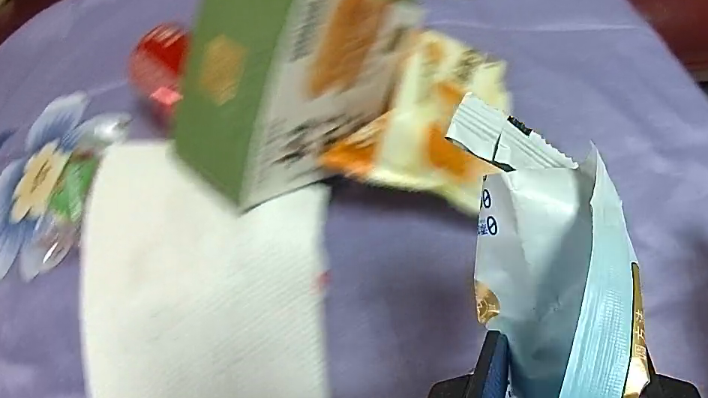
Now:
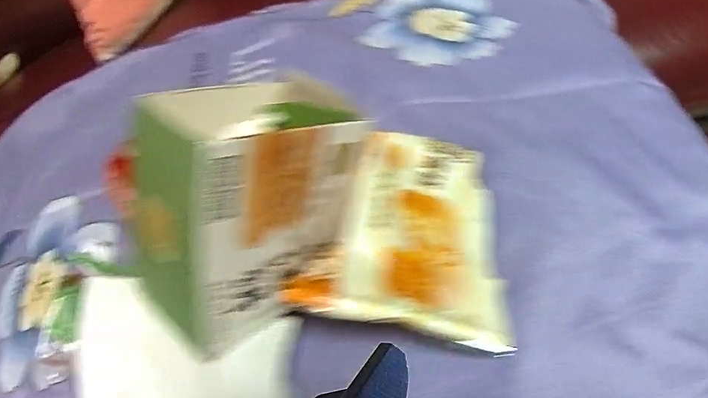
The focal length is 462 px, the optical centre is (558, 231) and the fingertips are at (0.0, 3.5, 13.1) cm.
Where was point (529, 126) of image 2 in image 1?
[543, 53]
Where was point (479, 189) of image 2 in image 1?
[503, 92]
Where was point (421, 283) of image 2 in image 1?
[456, 158]
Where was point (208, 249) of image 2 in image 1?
[278, 89]
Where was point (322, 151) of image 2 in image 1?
[385, 25]
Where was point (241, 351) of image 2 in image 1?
[278, 208]
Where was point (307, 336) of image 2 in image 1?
[336, 208]
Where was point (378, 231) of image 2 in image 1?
[420, 109]
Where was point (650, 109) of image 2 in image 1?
[650, 53]
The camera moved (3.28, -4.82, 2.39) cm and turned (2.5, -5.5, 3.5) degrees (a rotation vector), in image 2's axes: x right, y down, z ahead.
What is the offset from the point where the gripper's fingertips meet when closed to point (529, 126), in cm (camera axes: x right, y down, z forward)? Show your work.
Same point in image 1: (543, 53)
Lens distortion: too large to triangulate
Depth ≈ 31.9 cm
Right of the camera ≈ -2.0 cm
Down from the camera ≈ -7.4 cm
Offset = (right, down, depth) - fingertips = (-2.0, -7.4, 31.9) - (0.0, 3.5, 13.1) = (-2.0, -10.9, 18.8) cm
Between the fingers? no
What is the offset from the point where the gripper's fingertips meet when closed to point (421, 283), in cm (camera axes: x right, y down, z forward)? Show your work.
Same point in image 1: (456, 158)
Lens distortion: small
Without the rotation = (456, 158) rotated by (-2.5, 5.5, -3.5) degrees = (499, 184)
Shift in y = 184 - 283 = -99 px
Pixels from centre = 184 - 231 = -47 px
Depth = (focal length × move down - pixels from centre × move ahead) / shift = (462 × (-4.82) - (-47) × 2.39) / (-99) = (-2226.84 - (-112.33)) / (-99) = -2114.51 / (-99) = 21.4 cm
Right of the camera ≈ -6.6 cm
Down from the camera ≈ 2.5 cm
Offset = (right, down, depth) - fingertips = (-6.6, 2.5, 21.4) - (0.0, 3.5, 13.1) = (-6.6, -1.0, 8.3) cm
Between the fingers? no
